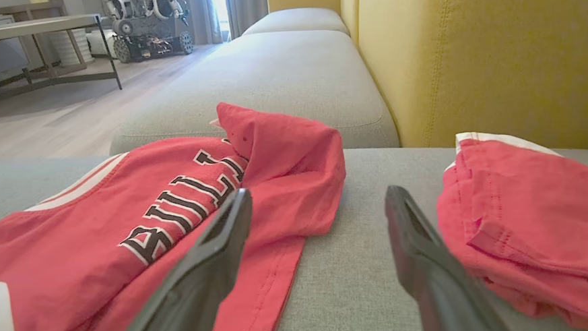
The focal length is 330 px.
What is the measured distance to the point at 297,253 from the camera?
240mm

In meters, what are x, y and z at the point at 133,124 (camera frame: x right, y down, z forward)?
(-0.306, -0.078, 0.652)

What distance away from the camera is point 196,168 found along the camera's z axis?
29.0 centimetres

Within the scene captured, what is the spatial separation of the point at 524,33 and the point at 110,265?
0.549 meters

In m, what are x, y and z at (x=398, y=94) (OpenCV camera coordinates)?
(0.200, -0.137, 0.630)

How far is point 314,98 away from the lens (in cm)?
66.0

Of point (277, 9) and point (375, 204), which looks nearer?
point (375, 204)

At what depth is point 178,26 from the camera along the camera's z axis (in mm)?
3207

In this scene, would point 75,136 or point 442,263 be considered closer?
point 442,263

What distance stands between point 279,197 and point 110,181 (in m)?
0.149

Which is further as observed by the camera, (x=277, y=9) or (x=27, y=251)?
(x=277, y=9)

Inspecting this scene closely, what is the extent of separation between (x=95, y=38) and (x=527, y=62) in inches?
146.95

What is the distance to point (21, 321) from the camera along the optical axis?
18.6 centimetres

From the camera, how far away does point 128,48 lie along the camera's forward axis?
10.111 ft

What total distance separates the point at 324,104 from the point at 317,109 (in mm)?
21

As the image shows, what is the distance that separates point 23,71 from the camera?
8.117ft

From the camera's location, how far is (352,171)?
1.163 ft

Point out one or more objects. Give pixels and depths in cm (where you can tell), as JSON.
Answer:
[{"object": "low table", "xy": [31, 34]}, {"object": "yellow backrest", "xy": [487, 17], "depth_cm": 43.8}, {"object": "garment", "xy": [105, 240], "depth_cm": 24.0}]
